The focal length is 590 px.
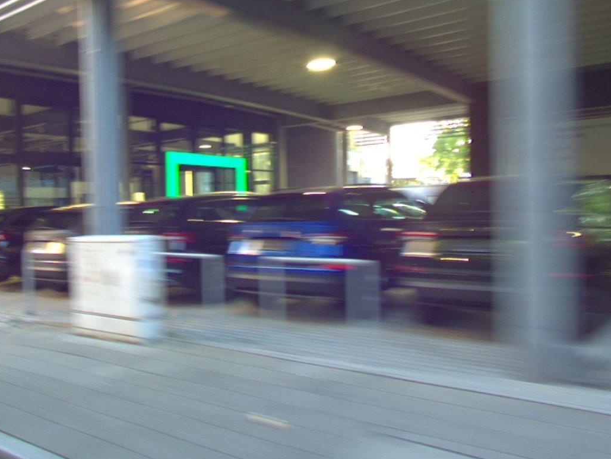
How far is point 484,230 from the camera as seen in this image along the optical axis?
592cm

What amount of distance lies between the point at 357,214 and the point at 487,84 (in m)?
14.8

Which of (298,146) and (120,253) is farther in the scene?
(298,146)

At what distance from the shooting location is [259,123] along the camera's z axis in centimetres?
2370

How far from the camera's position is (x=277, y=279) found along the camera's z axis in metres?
7.01

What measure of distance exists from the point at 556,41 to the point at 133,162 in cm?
1520

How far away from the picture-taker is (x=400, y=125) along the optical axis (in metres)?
27.6

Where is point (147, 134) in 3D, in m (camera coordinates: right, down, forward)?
(-7.67, -4.49, 27.99)

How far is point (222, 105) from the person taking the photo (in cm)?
2110

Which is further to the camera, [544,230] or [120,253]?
[120,253]

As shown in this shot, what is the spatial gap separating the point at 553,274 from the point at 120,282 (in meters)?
4.00

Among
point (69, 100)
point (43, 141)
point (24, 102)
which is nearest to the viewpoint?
point (24, 102)

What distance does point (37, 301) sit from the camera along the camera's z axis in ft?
30.7

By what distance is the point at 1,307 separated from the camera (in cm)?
868

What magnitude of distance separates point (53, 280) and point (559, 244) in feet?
26.3

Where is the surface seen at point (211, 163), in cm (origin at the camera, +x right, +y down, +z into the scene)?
(-329, -224, 2031)

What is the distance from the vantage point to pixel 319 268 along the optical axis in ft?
22.6

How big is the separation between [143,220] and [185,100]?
40.2ft

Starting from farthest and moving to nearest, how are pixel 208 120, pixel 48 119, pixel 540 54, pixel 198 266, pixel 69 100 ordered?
pixel 48 119 → pixel 208 120 → pixel 69 100 → pixel 198 266 → pixel 540 54

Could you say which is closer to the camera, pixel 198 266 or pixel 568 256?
pixel 568 256

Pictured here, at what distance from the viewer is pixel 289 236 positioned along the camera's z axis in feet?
23.2

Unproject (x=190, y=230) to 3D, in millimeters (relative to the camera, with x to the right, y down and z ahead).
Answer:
(-1649, 11, 8339)

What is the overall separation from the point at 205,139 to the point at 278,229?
20059 mm
